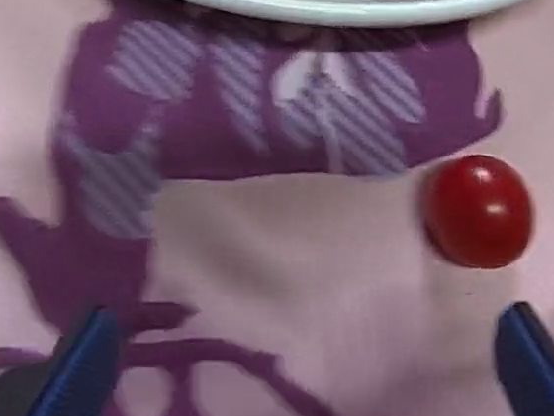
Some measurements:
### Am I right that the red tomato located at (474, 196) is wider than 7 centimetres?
no

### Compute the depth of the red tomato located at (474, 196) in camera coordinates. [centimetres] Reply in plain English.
15.8 centimetres from the camera.

